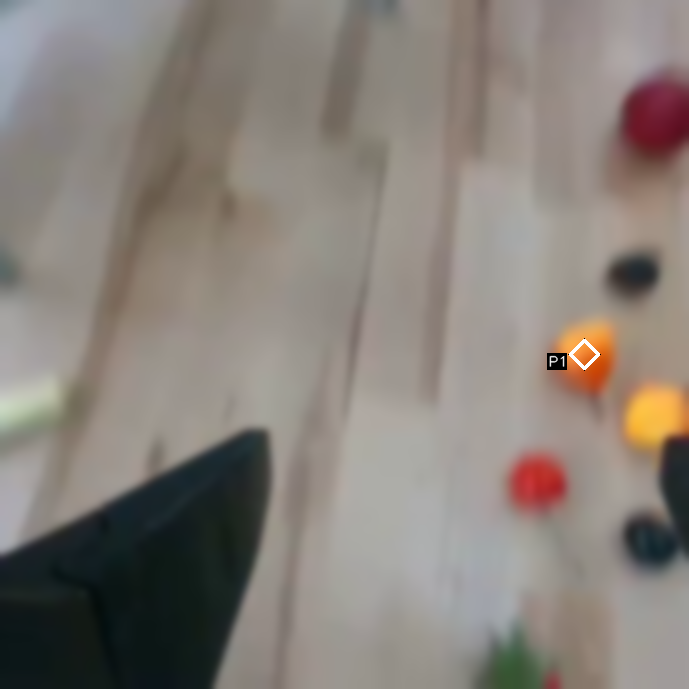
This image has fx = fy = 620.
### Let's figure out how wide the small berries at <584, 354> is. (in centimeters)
I'd say 2.9 cm.

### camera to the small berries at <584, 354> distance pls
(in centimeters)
It's 29.9 cm away.

